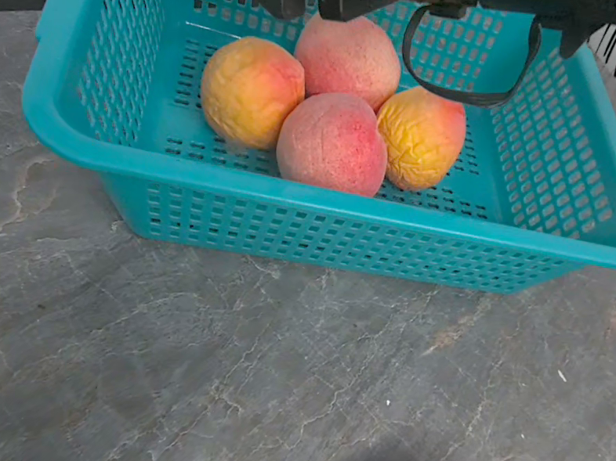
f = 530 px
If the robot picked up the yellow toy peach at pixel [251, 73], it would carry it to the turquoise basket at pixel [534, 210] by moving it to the right in the frame.
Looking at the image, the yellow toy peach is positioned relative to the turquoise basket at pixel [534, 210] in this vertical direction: up.
